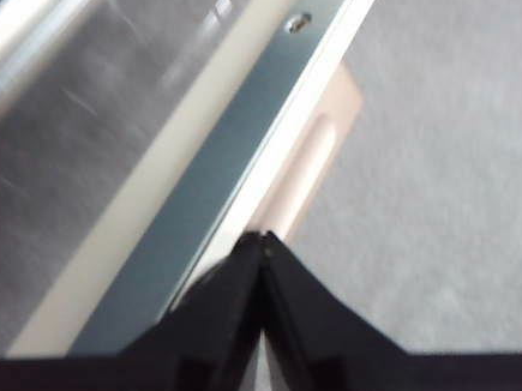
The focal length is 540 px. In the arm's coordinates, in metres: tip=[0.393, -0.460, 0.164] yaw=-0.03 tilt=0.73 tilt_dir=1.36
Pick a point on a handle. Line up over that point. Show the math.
Handle: at (311, 170)
Where the gripper would land: (214, 310)
Error right in the image ≈ 0.016 m
Error up in the image ≈ 0.029 m
Image right, in the arm's axes = (cos(yaw), sin(yaw)) = (cos(-0.03), sin(-0.03)) = (1.000, -0.030)
Image up, in the arm's axes = (-sin(yaw), cos(yaw)) = (0.030, 1.000)
Move = error right × image right + error up × image up = 0.016 × (1.000, -0.030) + 0.029 × (0.030, 1.000) = (0.017, 0.029) m
New position = tip + move = (0.393, -0.460) + (0.017, 0.029) = (0.410, -0.431) m
Distance to move = √(0.017² + 0.029²) = 0.034 m
Lined up already (within 0.02 m)? 0.034 ≥ 0.02, so no
